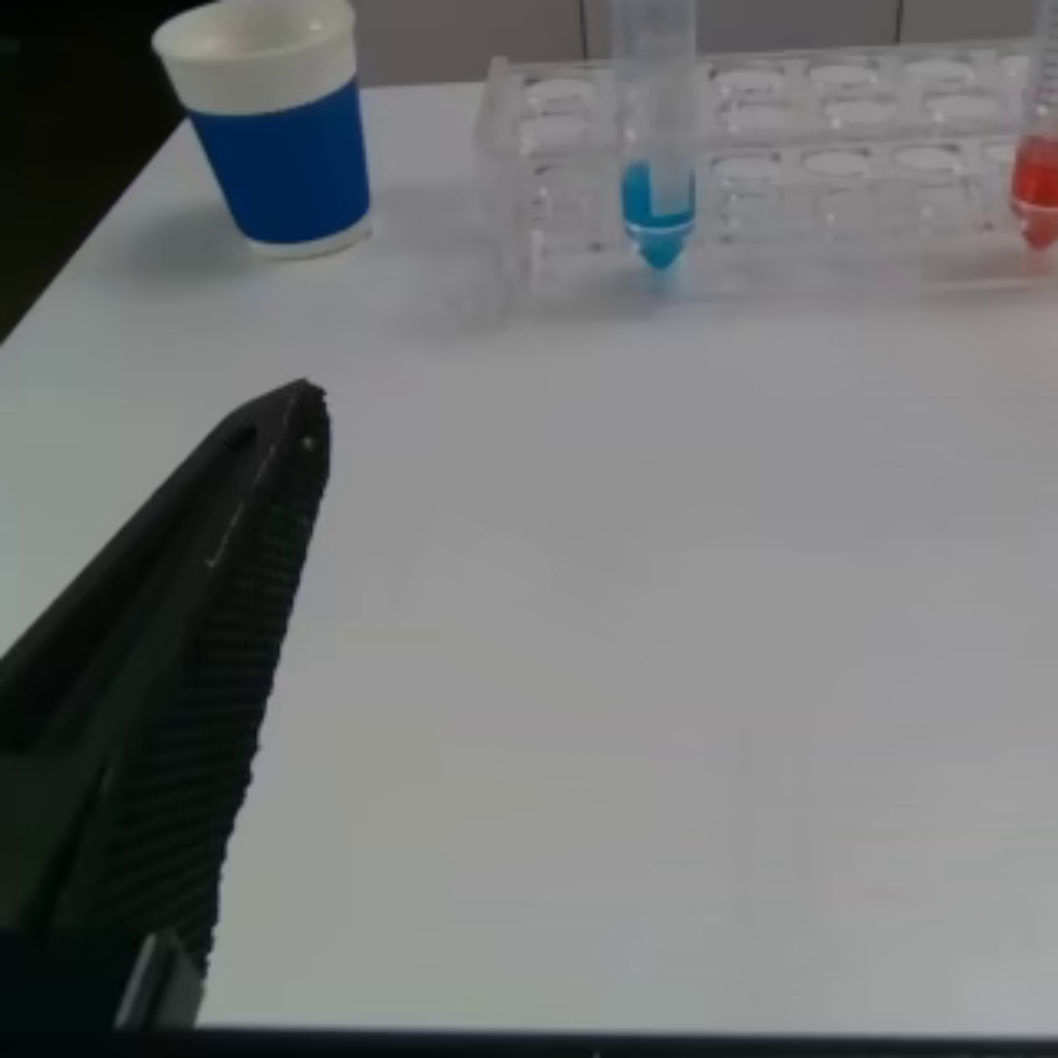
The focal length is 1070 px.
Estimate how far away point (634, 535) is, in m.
0.322
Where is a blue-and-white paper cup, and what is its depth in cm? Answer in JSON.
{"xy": [281, 163], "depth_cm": 42.7}
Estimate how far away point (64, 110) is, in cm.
257.4
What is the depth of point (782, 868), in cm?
23.8
